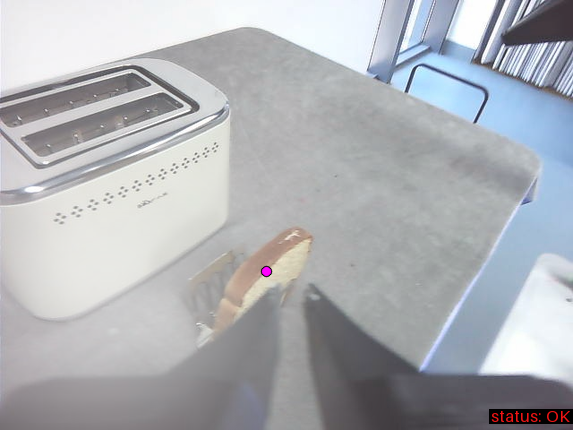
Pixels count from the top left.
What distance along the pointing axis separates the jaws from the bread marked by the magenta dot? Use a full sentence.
The remaining forward travel before the fingers are even with the bread marked by the magenta dot is 6.7 inches.

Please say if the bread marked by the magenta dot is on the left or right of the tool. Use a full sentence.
From the hand's current position, the bread marked by the magenta dot is to the left.

